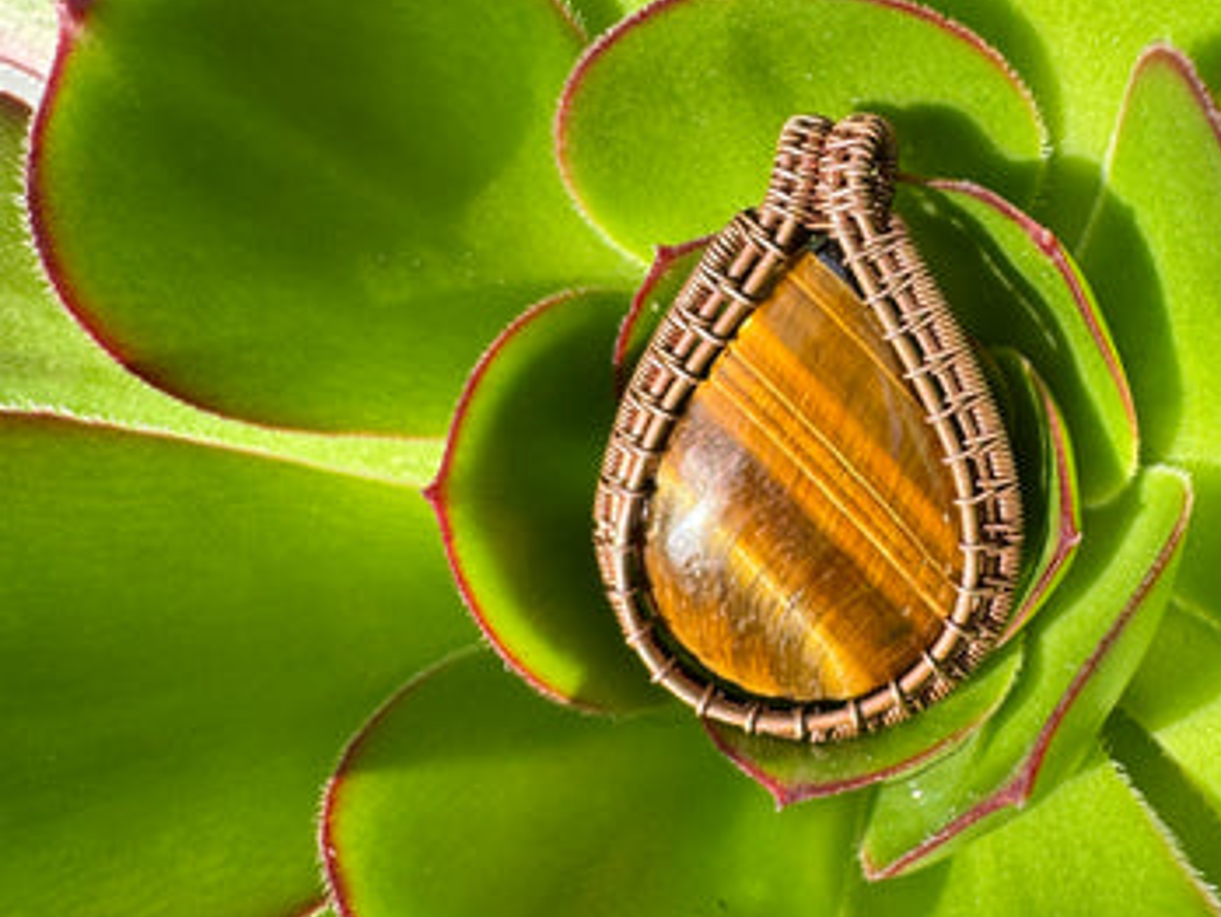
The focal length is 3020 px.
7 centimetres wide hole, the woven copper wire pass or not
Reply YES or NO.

YES.

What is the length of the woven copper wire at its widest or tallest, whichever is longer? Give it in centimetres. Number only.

4.6

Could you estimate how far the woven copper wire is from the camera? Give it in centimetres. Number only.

22.0

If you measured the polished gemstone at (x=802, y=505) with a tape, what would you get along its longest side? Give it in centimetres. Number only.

3.3

